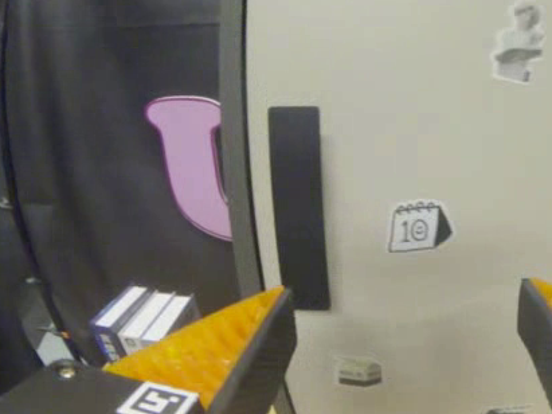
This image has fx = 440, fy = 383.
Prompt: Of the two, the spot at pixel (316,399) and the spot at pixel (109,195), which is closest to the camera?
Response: the spot at pixel (316,399)

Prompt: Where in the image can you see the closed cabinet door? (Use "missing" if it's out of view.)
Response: (477,116)

